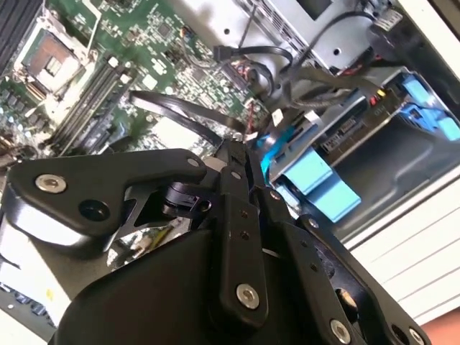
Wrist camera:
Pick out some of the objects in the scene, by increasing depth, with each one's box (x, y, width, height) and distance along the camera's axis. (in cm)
1. black flat cable: [213, 45, 81, 26]; 28.0 cm
2. black flat cable: [241, 60, 34, 38]; 29.7 cm
3. green circuit board: [49, 0, 218, 126]; 30.7 cm
4. cpu socket: [22, 30, 60, 63]; 32.6 cm

